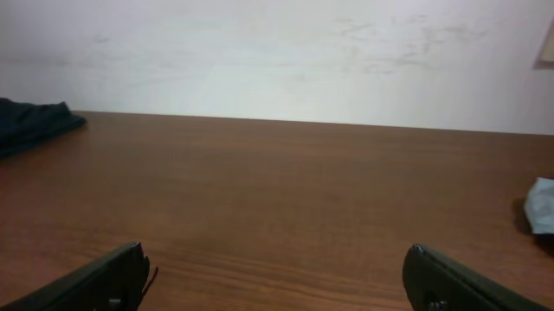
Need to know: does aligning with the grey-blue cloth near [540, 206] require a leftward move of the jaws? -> No.
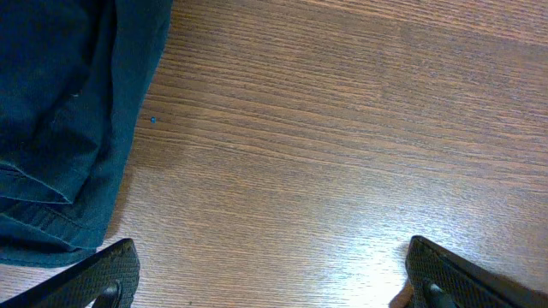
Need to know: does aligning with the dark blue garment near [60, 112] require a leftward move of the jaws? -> Yes.
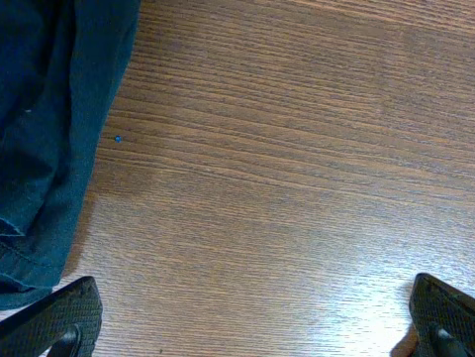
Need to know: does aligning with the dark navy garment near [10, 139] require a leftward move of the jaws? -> Yes.
